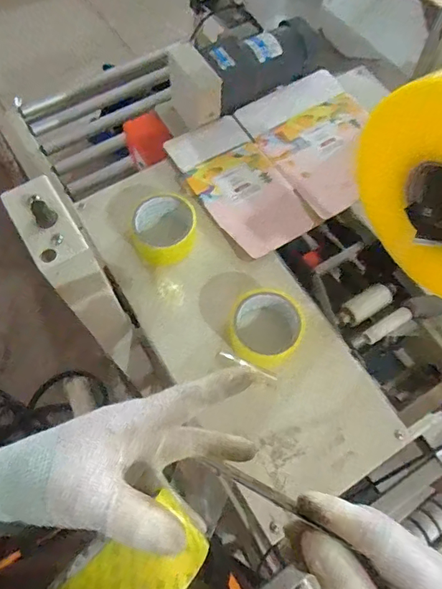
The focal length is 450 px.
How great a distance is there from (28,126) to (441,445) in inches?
43.51

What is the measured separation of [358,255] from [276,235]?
11.9 centimetres

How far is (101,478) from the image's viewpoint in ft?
0.823

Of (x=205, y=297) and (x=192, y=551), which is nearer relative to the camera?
(x=192, y=551)

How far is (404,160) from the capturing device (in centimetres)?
42.9

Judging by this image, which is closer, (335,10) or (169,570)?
(169,570)

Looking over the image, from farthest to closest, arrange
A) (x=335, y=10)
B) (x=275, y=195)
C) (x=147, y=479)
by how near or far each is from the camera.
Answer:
(x=335, y=10)
(x=275, y=195)
(x=147, y=479)

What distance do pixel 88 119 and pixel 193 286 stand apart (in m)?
0.720

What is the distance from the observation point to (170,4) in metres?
1.999

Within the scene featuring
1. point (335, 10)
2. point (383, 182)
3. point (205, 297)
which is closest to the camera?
point (383, 182)

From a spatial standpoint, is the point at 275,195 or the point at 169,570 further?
the point at 275,195

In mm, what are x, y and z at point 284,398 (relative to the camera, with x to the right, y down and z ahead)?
(81, 132, 570)

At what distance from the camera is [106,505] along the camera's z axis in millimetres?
241

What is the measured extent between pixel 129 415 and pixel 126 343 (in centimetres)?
41.4

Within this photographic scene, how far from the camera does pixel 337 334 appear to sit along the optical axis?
60.9 centimetres

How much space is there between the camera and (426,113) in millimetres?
390

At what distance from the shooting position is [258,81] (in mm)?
730

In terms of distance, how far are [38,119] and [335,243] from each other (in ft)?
2.874

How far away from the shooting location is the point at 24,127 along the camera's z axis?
43.29 inches

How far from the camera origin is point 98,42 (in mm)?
1982

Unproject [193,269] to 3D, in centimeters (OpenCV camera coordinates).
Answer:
(-3.8, -3.5, 62.5)

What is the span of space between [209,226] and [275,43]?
1.053 feet

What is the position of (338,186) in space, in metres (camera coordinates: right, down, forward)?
(0.181, -0.165, 0.686)
